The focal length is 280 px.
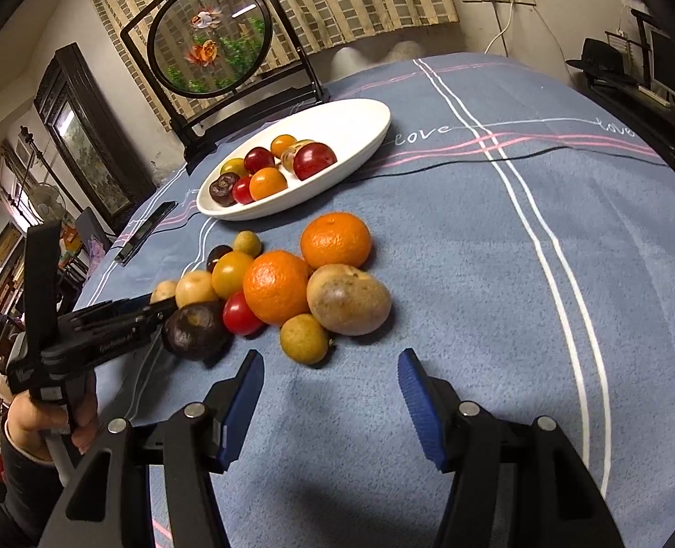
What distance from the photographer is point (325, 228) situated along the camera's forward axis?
16.8 cm

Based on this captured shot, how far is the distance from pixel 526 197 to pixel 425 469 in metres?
0.182

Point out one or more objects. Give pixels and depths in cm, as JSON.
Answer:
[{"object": "small yellow fruit", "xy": [304, 338], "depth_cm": 13.6}]

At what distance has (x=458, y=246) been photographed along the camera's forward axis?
0.531 feet

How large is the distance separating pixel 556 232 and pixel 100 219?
2.363m

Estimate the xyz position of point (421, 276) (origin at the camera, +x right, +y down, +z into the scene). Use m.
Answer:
(0.049, 0.001, 0.159)

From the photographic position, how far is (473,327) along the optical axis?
0.126 metres

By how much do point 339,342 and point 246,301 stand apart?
0.060m

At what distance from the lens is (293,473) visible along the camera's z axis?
0.358 feet

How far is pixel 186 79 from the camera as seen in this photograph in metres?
0.453

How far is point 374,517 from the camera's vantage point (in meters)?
0.084

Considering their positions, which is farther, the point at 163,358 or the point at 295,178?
the point at 295,178

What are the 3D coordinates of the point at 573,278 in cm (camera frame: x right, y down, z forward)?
(13.1, 0.1, 11.4)

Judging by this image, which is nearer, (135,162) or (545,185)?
(545,185)

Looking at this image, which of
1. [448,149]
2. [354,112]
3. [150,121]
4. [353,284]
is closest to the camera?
[353,284]

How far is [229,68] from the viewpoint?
448 mm

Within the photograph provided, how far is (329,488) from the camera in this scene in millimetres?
100

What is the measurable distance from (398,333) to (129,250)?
48.4 centimetres
